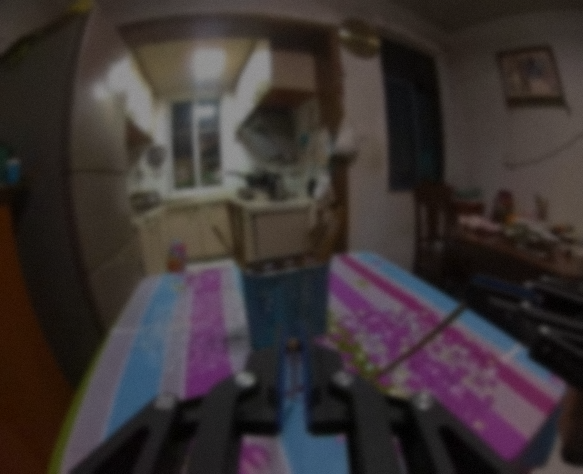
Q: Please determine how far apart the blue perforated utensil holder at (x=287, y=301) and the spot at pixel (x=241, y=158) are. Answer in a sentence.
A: As the crow flies, the blue perforated utensil holder at (x=287, y=301) to the spot at pixel (x=241, y=158) is 347.7 cm.
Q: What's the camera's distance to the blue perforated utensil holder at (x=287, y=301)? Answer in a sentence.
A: The blue perforated utensil holder at (x=287, y=301) appears at a camera distance of 40.0 cm.
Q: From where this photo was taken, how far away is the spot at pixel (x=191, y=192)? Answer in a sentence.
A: The spot at pixel (x=191, y=192) is at a depth of 343.6 cm.
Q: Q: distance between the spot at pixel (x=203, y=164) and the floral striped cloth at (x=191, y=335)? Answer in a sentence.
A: distance from the spot at pixel (x=203, y=164) to the floral striped cloth at (x=191, y=335) is roughly 347.8 cm
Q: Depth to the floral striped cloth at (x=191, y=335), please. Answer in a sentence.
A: The camera is separated from the floral striped cloth at (x=191, y=335) by 45.5 cm.
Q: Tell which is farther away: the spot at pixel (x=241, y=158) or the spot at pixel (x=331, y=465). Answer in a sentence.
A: Looking at the spot at pixel (x=241, y=158) and the spot at pixel (x=331, y=465), the one further back is the spot at pixel (x=241, y=158).
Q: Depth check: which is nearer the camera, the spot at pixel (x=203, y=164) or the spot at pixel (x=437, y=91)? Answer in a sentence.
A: Between the spot at pixel (x=203, y=164) and the spot at pixel (x=437, y=91), the one that comes first in depth is the spot at pixel (x=437, y=91).
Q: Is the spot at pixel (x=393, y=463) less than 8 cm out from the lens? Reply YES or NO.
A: YES
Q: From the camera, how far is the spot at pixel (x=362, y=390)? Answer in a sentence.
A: The estimated depth of the spot at pixel (x=362, y=390) from the camera is 6.9 cm.
